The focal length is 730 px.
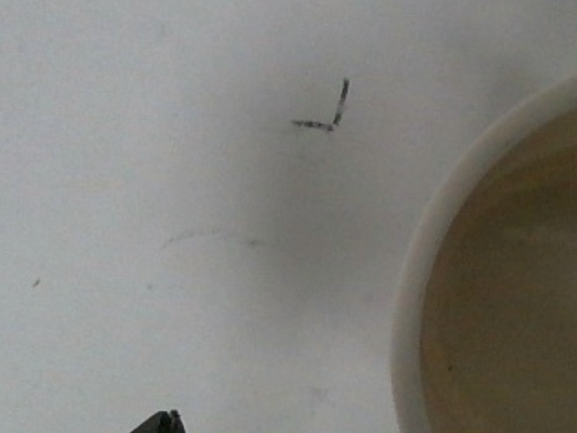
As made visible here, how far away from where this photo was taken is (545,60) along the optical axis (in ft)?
0.622

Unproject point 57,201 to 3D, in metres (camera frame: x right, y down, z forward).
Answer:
(-0.060, -0.004, 0.204)

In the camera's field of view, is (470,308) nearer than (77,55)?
Yes

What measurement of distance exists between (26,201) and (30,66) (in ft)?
0.118

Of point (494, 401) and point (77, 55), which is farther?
point (77, 55)

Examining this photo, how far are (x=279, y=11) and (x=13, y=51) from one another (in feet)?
0.234

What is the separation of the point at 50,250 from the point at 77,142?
0.029 metres

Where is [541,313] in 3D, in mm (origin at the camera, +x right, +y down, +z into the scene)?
(66, 25, 181)

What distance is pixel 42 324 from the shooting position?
0.664 ft

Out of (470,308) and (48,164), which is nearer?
(470,308)

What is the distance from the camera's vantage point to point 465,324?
18.4cm

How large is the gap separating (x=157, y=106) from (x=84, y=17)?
31 millimetres

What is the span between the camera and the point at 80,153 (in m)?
0.204

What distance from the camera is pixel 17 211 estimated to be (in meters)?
0.206

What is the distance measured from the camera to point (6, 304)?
20.4 centimetres

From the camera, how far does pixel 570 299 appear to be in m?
0.180

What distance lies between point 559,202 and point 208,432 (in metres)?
0.110

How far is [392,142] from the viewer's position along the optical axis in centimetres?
19.3

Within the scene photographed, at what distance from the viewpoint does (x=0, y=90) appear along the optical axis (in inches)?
8.21

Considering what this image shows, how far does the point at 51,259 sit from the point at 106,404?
0.135 ft

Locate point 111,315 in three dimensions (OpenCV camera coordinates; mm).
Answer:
(-46, 26, 200)
